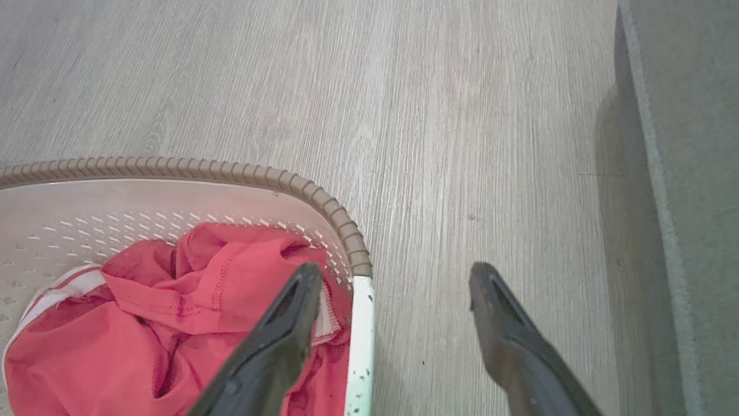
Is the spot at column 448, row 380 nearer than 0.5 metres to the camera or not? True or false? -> true
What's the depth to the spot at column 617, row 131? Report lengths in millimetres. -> I'd estimate 327 millimetres.
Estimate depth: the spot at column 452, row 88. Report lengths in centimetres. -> That's 37 centimetres.
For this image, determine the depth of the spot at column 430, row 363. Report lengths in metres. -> Close to 0.29 metres.
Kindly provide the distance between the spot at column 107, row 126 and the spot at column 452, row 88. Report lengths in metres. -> ~0.38 metres
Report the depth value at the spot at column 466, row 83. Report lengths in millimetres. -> About 374 millimetres.
